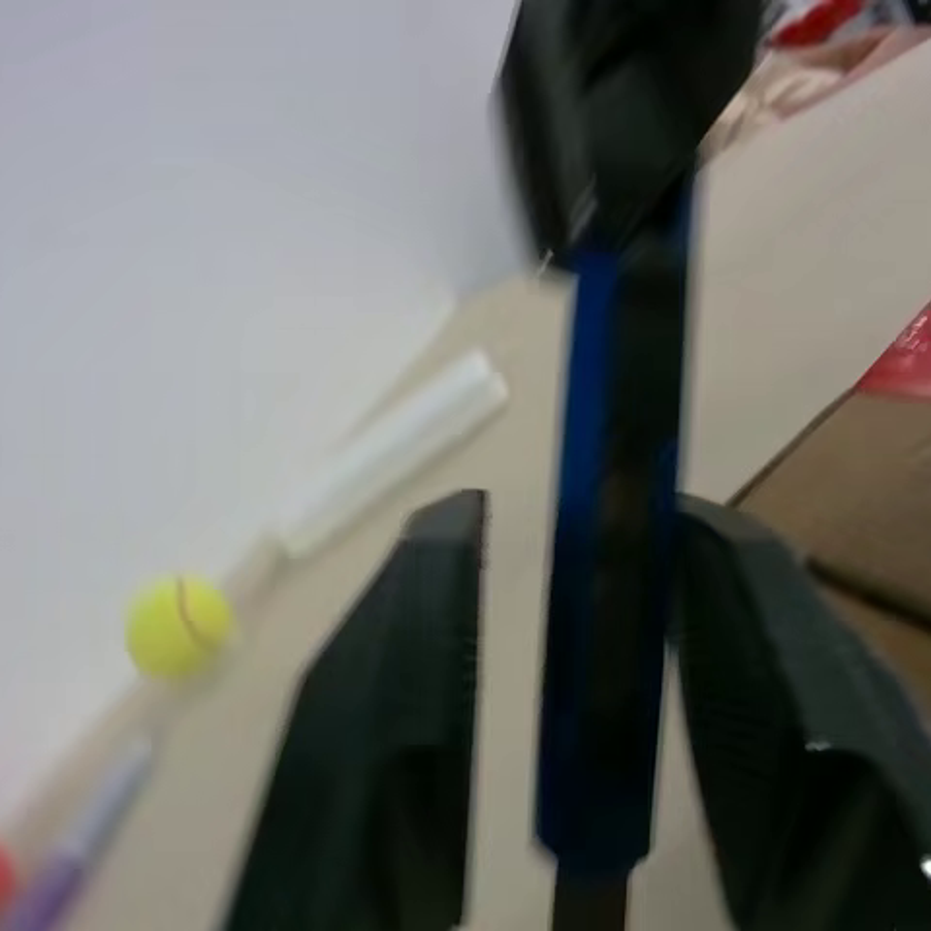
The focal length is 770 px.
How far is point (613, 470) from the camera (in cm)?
9.0
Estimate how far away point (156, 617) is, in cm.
47.4
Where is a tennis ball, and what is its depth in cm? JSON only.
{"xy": [181, 621], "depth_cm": 47.4}
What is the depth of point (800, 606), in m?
0.072
